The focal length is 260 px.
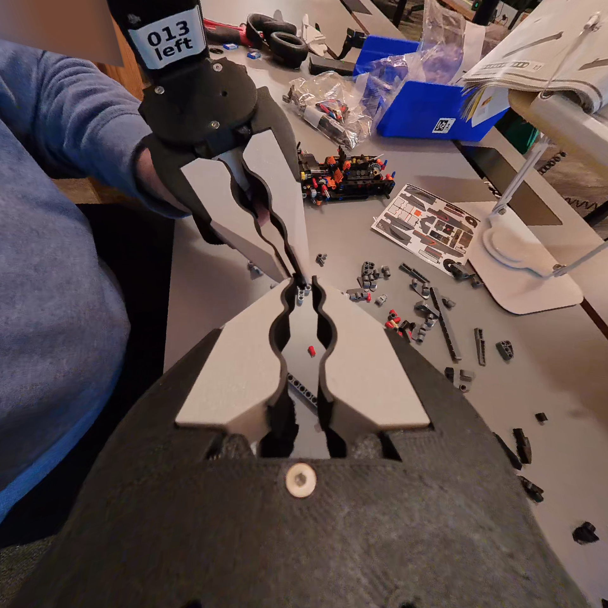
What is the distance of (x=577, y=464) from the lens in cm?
26.8

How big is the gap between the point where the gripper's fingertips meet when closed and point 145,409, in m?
0.105

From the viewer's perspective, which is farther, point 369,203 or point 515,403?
point 369,203

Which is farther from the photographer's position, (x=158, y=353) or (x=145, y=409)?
(x=158, y=353)

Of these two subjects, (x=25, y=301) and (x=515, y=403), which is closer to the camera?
(x=25, y=301)

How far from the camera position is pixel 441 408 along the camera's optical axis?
6.8cm

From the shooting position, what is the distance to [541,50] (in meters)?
0.330

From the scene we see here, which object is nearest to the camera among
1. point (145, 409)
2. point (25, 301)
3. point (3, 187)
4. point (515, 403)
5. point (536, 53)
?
point (145, 409)

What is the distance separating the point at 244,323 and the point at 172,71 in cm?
18.1

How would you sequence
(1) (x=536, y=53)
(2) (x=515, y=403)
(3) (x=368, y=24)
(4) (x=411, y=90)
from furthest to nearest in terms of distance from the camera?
(3) (x=368, y=24), (4) (x=411, y=90), (1) (x=536, y=53), (2) (x=515, y=403)

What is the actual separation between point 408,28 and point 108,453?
5.935 metres

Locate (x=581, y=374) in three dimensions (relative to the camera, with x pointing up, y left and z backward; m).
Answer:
(-0.090, -0.355, -0.326)

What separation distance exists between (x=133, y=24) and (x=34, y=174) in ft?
0.754

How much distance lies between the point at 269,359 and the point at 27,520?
1.332 ft

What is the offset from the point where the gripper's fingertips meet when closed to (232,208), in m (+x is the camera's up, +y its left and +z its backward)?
(0.043, 0.044, -0.003)

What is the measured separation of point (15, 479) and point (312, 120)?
646mm

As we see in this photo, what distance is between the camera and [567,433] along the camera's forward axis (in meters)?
0.283

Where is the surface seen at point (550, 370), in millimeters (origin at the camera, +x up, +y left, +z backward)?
(-84, -311, -322)

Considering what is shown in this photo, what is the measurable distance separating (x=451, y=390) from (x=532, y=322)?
39.8 cm

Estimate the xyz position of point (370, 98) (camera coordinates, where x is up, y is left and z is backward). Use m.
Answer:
(0.433, -0.140, -0.536)

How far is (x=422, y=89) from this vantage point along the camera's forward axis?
474mm

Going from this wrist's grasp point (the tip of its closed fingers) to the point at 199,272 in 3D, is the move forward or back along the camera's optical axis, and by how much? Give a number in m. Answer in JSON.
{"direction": "forward", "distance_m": 0.159}

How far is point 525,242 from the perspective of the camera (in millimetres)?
435

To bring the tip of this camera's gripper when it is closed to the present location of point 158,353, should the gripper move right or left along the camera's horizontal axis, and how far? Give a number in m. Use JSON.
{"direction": "left", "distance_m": 0.186}

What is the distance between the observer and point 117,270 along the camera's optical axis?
1.201 feet

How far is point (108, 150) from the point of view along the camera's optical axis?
0.258 metres

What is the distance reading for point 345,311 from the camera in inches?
4.09
